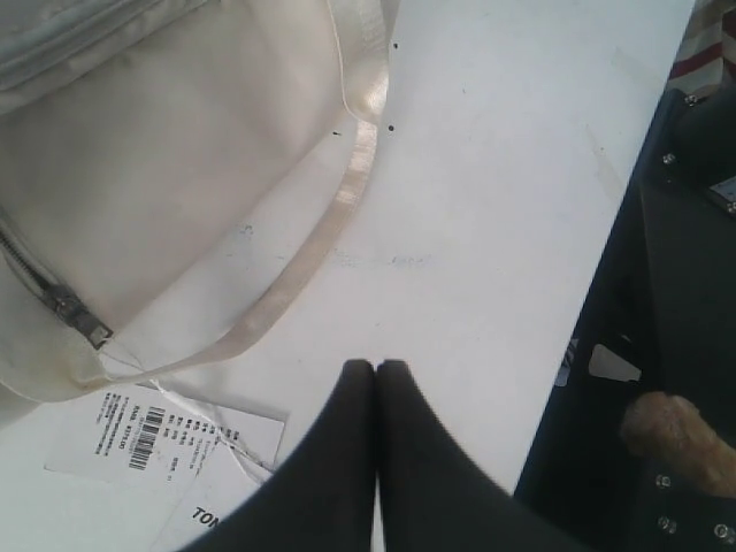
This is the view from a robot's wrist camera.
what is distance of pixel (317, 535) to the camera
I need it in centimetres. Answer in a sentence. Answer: In this image, the depth of pixel (317, 535) is roughly 6.1 cm.
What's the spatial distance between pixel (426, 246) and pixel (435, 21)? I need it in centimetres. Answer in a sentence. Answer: The real-world distance between pixel (426, 246) and pixel (435, 21) is approximately 18.6 cm.
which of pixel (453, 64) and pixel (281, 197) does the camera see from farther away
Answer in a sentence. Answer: Ranking pixel (453, 64) and pixel (281, 197) by depth, the farther comes out as pixel (453, 64).
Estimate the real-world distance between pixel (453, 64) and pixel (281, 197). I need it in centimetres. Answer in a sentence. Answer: The straight-line distance between pixel (453, 64) and pixel (281, 197) is 17.9 cm.
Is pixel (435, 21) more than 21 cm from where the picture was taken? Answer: Yes
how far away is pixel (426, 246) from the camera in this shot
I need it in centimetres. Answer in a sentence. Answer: The distance from the camera to pixel (426, 246) is 38.4 cm.
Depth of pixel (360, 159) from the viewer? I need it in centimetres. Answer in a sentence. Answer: From the look of it, pixel (360, 159) is 38.9 cm from the camera.
